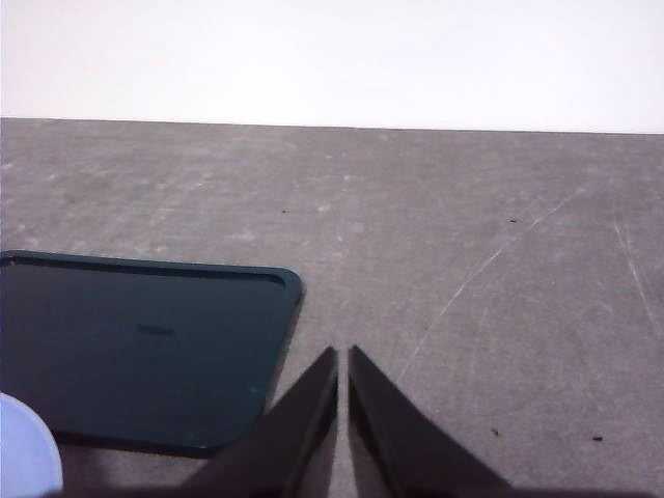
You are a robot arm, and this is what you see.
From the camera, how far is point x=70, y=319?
32.3cm
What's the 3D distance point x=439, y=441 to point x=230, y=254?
34.4cm
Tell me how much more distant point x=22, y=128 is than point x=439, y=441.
62.5cm
